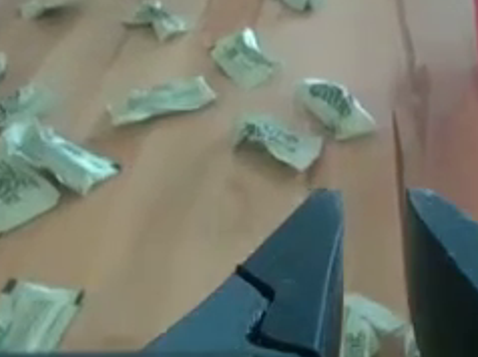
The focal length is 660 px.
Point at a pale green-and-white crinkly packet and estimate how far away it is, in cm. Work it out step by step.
Pixel: (177, 97)
Edge pixels: (109, 111), (211, 89)
Size in pixels = sqrt((211 - 109)^2 + (111 - 89)^2) = 104 px
Physical size ≈ 5.8 cm
Depth = focal length * physical size / size in pixels = 660 * 5.8 / 104 = 36.8 cm
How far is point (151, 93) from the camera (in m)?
0.375
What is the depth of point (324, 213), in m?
0.095
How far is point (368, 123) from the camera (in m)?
0.340
